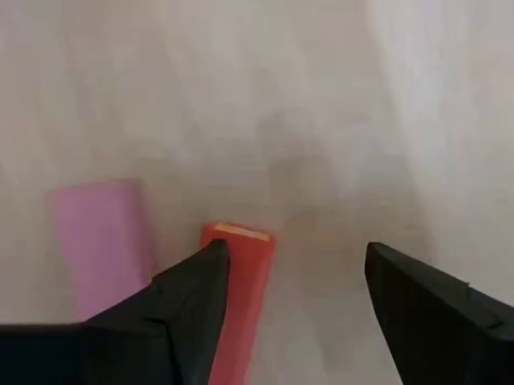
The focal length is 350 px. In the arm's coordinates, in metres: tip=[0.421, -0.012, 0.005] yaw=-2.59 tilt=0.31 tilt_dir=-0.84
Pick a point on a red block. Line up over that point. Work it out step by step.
Red block: pixel (236, 289)
Spot straight below the gripper: (300, 247)
Gap right in the image ≈ -0.020 m
Gap up in the image ≈ -0.012 m
Image right, in the arm's axes = (cos(yaw), sin(yaw)) = (cos(-2.59), sin(-2.59)) = (-0.852, -0.524)
Image up, in the arm's axes = (-sin(yaw), cos(yaw)) = (0.524, -0.852)
Move = gap right × image right + gap up × image up = -0.020 × (-0.852, -0.524) + (-0.012) × (0.524, -0.852) = (0.011, 0.021) m
Target = tip + move = (0.421, -0.012) + (0.011, 0.021) = (0.432, 0.009) m
Distance to move = √(0.011² + 0.021²) = 0.024 m
Lined up before the move (within 0.02 m)? 0.024 ≥ 0.02, so no
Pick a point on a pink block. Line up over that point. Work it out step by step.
Pink block: pixel (101, 241)
Spot straight below the gripper: (300, 247)
Gap right in the image ≈ -0.067 m
Gap up in the image ≈ 0.002 m
Image right, in the arm's axes = (cos(yaw), sin(yaw)) = (cos(-2.59), sin(-2.59)) = (-0.852, -0.524)
Image up, in the arm's axes = (-sin(yaw), cos(yaw)) = (0.524, -0.852)
Move = gap right × image right + gap up × image up = -0.067 × (-0.852, -0.524) + 0.002 × (0.524, -0.852) = (0.058, 0.033) m
Target = tip + move = (0.421, -0.012) + (0.058, 0.033) = (0.479, 0.021) m
Distance to move = √(0.058² + 0.033²) = 0.067 m
Lined up before the move (within 0.02 m)? 0.067 ≥ 0.02, so no
